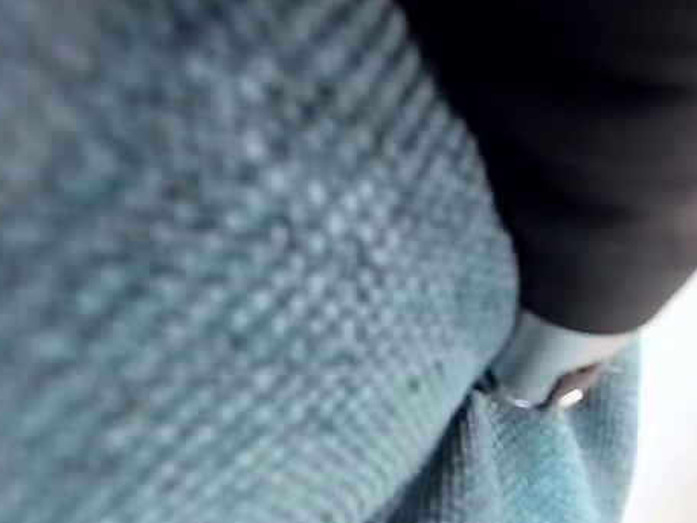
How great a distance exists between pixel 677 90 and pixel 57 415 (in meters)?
0.066

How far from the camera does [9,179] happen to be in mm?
44

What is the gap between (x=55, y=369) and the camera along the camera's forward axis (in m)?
0.046

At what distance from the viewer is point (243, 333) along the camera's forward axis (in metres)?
0.048

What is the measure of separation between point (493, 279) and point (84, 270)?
0.153 feet

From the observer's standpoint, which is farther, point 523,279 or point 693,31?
point 523,279

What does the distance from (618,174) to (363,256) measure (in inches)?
1.12

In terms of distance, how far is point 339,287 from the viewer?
0.046 metres

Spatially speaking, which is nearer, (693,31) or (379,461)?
(693,31)

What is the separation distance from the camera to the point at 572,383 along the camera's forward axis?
73mm

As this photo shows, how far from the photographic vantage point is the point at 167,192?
0.047 meters

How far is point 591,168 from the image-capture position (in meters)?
0.047

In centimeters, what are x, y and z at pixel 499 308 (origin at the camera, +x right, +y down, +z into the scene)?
(2.2, 0.7, 6.4)

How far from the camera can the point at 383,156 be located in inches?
1.86

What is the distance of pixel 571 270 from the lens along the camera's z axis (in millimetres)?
57

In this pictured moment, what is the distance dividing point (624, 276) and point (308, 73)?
4.5 centimetres

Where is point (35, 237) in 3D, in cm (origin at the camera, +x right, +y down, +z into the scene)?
(-2.8, -0.2, 4.5)

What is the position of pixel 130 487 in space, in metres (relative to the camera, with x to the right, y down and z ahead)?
(-0.022, 0.023, 0.049)

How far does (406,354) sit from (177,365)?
25mm

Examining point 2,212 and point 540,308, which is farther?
point 540,308
